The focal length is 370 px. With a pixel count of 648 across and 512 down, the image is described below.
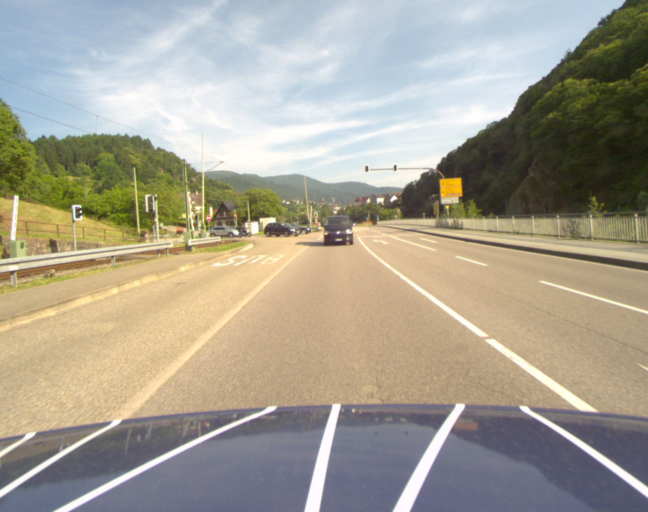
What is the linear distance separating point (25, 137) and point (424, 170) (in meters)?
33.0

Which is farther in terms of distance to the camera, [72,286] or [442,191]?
[442,191]

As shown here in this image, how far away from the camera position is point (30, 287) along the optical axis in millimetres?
10214

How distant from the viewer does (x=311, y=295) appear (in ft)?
27.9

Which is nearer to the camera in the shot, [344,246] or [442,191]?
[344,246]

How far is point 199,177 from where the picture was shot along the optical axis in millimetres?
32992

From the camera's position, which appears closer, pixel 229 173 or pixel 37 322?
pixel 37 322

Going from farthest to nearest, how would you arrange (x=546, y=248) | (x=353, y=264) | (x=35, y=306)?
1. (x=546, y=248)
2. (x=353, y=264)
3. (x=35, y=306)

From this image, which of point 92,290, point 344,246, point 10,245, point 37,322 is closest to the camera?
point 37,322

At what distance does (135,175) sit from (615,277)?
44.0 metres

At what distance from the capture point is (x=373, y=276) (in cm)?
1097

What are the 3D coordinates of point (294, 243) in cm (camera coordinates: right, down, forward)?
(-211, -96, 2713)

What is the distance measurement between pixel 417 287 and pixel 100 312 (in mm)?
6901

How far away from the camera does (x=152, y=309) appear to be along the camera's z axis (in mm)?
7746

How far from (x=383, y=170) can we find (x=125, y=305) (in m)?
33.3

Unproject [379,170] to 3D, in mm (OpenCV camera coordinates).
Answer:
(5971, -9138, 38124)

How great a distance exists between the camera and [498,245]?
18272 mm

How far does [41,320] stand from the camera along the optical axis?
6829 mm

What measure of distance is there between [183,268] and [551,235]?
17756 mm

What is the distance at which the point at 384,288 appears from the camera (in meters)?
9.10

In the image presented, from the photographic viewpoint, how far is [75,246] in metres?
20.3

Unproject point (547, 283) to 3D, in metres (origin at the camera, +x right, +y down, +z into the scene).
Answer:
(5.61, 0.66, 9.03)

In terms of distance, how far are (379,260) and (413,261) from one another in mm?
1577
